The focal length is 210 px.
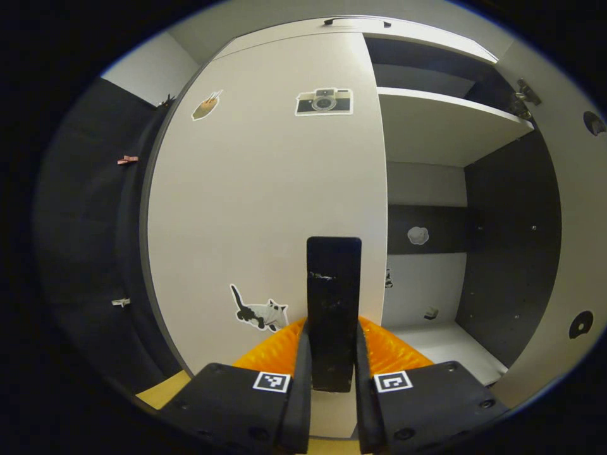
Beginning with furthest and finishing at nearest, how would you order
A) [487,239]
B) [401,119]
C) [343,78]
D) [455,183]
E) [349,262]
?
[455,183], [487,239], [401,119], [343,78], [349,262]

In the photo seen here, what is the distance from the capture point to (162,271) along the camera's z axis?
0.192 m

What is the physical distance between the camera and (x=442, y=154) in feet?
1.057

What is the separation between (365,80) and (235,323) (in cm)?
29.9

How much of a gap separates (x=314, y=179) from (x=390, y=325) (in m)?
0.471

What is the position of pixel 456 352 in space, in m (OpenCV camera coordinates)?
(0.304, 0.301, 0.248)

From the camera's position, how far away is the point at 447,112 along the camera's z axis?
17.4 centimetres

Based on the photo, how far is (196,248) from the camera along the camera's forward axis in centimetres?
17.8

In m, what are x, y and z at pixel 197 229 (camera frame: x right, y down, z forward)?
(-0.103, 0.002, 0.177)

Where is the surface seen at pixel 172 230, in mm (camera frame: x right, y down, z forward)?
(-142, 3, 186)

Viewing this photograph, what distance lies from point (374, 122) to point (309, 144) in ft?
0.194

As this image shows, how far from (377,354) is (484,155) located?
1.467 ft

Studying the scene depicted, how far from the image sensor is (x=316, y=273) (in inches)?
4.49

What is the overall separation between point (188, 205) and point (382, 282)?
195 millimetres

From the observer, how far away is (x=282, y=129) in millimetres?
159

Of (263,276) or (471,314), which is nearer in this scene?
(263,276)

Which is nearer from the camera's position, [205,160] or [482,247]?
[205,160]

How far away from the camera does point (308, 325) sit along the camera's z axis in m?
0.115

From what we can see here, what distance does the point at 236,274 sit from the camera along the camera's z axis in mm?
167

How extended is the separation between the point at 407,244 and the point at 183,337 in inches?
18.42

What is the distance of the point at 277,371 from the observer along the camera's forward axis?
0.070 metres

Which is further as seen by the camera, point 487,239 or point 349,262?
point 487,239

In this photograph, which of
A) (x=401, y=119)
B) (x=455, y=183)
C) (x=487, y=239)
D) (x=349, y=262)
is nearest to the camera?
(x=349, y=262)
